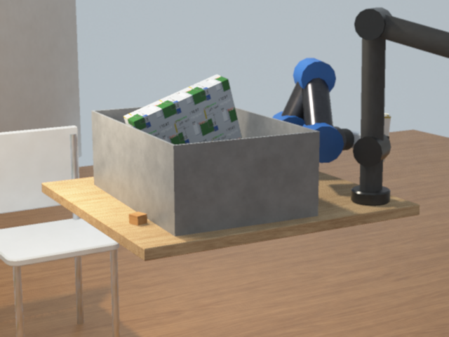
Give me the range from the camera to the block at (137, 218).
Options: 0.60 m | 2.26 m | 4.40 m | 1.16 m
2.26 m

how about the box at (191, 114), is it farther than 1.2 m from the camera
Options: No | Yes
Yes

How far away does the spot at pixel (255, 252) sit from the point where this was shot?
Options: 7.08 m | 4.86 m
4.86 m

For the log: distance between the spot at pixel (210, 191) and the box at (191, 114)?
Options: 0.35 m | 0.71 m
0.35 m

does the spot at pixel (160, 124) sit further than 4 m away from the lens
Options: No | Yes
No

